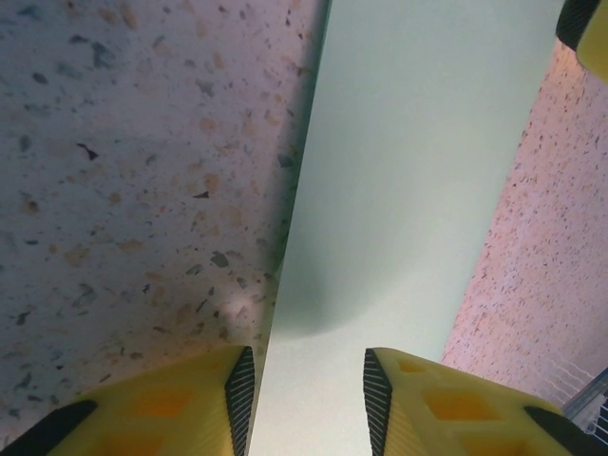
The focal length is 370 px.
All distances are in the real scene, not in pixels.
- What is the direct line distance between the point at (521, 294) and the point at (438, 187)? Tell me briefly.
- Roughly 12 cm in a straight line.
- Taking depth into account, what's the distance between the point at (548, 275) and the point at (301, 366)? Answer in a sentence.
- The distance is about 17 cm.
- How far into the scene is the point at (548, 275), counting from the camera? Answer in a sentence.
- I'd say 21 cm.
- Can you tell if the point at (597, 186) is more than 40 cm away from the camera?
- No
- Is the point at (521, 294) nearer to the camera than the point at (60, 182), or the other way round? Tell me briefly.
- Looks like the point at (60, 182).
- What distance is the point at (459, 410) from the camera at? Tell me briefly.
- 6 cm or so.
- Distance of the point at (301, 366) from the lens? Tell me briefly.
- Roughly 11 cm.
